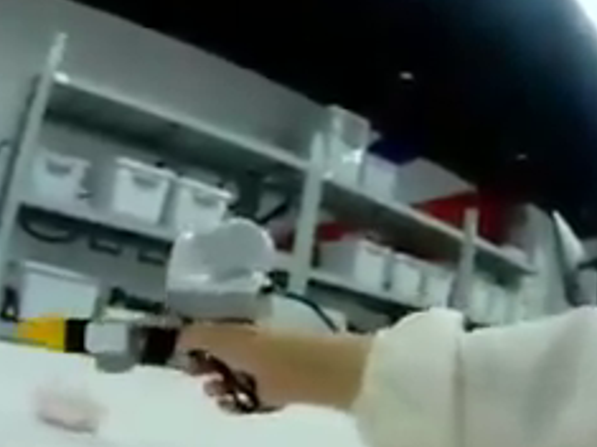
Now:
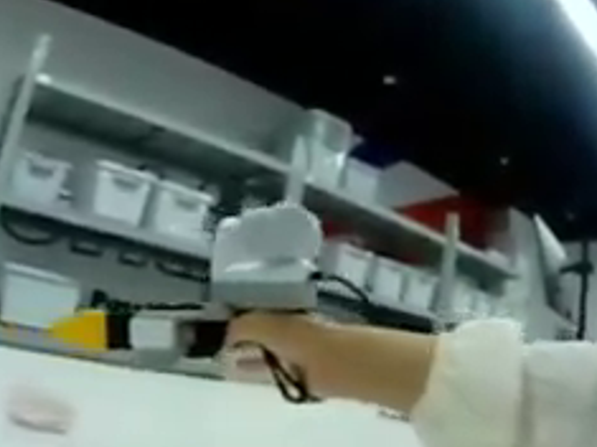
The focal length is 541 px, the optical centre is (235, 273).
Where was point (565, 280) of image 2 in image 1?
[583, 276]
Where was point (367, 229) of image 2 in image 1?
[384, 225]
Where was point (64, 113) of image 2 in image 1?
[82, 110]
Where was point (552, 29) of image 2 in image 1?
[568, 23]
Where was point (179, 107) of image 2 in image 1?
[196, 105]
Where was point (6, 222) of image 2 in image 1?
[24, 220]
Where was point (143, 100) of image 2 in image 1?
[160, 97]
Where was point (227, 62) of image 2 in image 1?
[244, 59]
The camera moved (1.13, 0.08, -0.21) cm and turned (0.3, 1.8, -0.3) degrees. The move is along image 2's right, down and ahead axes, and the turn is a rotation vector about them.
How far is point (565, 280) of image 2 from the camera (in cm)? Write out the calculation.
Match in image 1: (583, 276)
Lens distortion: too large to triangulate
Estimated depth: about 213.1 cm
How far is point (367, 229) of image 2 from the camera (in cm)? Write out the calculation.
Match in image 1: (384, 225)
Lens distortion: small
Corrected for the turn = (384, 225) rotated by (-0.3, -1.8, 0.3) degrees = (366, 229)
Shift in x = 366 - 367 = -1 px, too small to triangulate
Estimated depth: about 389.4 cm
